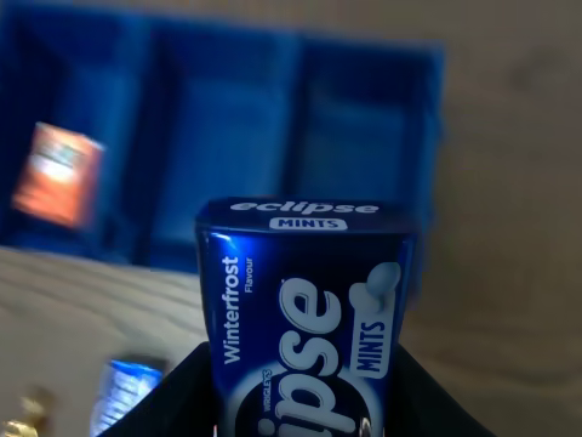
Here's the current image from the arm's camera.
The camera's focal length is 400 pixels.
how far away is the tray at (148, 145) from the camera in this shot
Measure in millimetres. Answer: 283 millimetres
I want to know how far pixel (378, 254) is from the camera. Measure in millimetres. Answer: 65 millimetres
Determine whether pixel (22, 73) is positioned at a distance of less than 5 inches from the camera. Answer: No
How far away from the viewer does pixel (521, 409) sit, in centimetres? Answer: 29.0 centimetres
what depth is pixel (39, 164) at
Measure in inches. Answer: 11.1 inches
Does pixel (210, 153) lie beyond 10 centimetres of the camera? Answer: Yes
